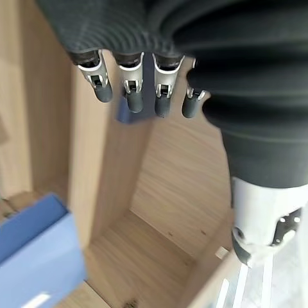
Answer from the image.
Query: How far apart, point to point, are the surface at <27, 174> and the surface at <87, 292> (inches)? Round it.
Result: 20 inches
Query: In three-dimensional space, how far apart are the surface at <164, 77> and the surface at <139, 178> (inches)? Round it.
Result: 27 inches
Query: how far away is the surface at <139, 178> from the camera in this shot
(Unit: inches) Round it.
Result: 32 inches
Query: The surface at <87, 292> further away than the surface at <164, 77>? Yes or no?
Result: yes
Query: distance from camera to the surface at <27, 174> (inches)? Round it.
Result: 31 inches
Query: What depth does the camera see the surface at <251, 265> at (inches)? Round it.
Result: 4 inches
Query: how far away is the surface at <28, 119> from the camera in this shot
(Unit: inches) Round it.
Result: 28 inches
